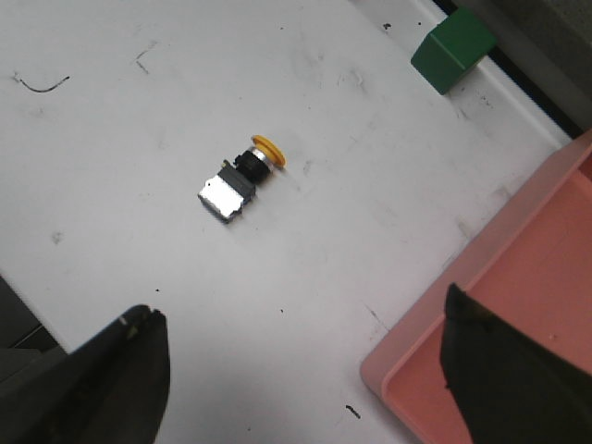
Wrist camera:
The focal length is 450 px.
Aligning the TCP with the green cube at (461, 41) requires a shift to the right.
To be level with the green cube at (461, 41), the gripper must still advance 34.4cm.
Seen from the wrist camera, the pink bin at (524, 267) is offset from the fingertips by 20.9cm to the right.
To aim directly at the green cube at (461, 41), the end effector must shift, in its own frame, up.
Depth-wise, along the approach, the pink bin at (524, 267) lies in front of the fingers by 28.2cm.
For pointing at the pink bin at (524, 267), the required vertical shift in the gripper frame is down.
